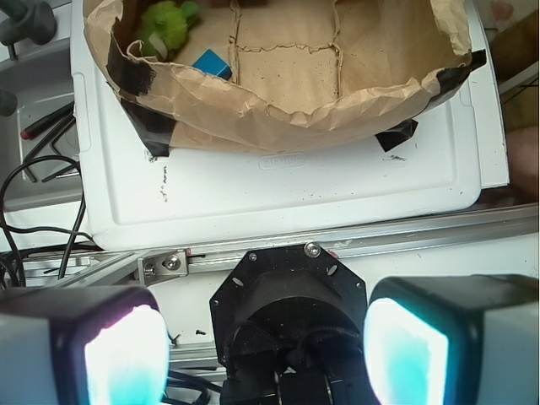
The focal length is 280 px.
<question>What's the camera's distance to the point at (x=162, y=180)?</question>
<answer>30.0 cm</answer>
<question>So how far away from us is the point at (x=170, y=40) in this picture?</question>
<answer>26.1 cm</answer>
<question>Camera distance of the point at (x=445, y=210)?</question>
<answer>28.6 cm</answer>
